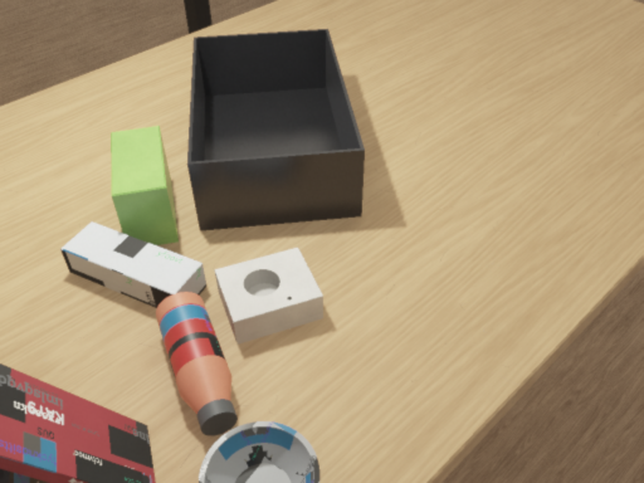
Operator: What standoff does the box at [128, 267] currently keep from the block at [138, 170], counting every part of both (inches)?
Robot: 0.2 inches
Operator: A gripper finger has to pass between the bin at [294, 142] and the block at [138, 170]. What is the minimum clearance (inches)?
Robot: 1.0 inches
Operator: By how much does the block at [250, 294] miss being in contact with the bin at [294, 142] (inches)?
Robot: 2.9 inches
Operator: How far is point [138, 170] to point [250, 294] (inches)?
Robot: 7.4 inches
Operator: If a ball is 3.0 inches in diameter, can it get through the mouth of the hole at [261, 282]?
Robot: no
